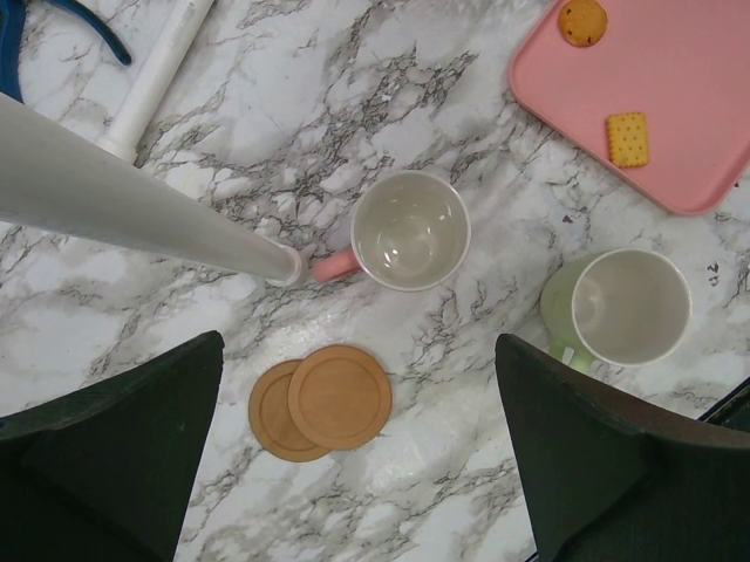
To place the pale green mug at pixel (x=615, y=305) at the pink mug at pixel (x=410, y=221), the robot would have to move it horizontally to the left in the image.
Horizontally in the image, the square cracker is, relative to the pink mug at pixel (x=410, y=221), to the right.
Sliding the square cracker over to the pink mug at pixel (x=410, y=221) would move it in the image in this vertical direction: down.
